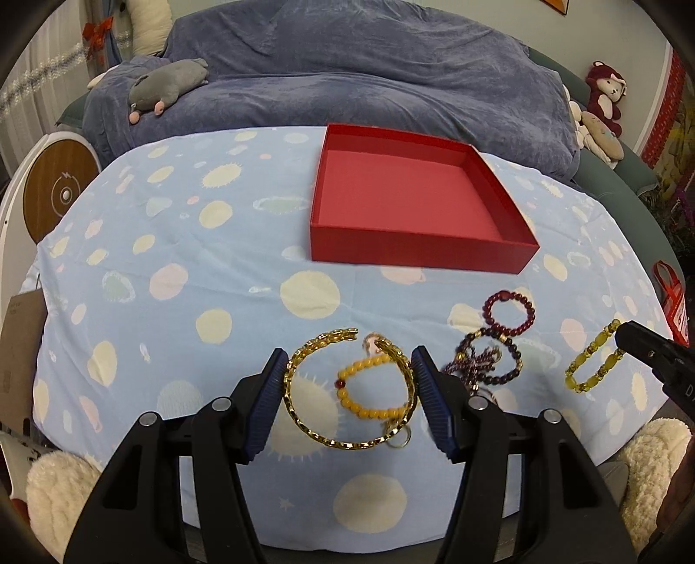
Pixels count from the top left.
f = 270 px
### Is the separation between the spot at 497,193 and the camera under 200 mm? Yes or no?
no

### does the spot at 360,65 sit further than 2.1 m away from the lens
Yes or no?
no

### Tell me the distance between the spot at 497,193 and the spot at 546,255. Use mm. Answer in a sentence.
Measured in 3D, the distance from the spot at 497,193 to the spot at 546,255 is 113 mm.

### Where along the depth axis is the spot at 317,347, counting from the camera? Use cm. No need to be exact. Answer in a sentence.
Seen from the camera, the spot at 317,347 lies at a depth of 13 cm.

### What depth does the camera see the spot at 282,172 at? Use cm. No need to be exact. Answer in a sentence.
The spot at 282,172 is at a depth of 35 cm.

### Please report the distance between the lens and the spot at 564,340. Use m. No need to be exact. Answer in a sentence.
The spot at 564,340 appears at a camera distance of 0.22 m.

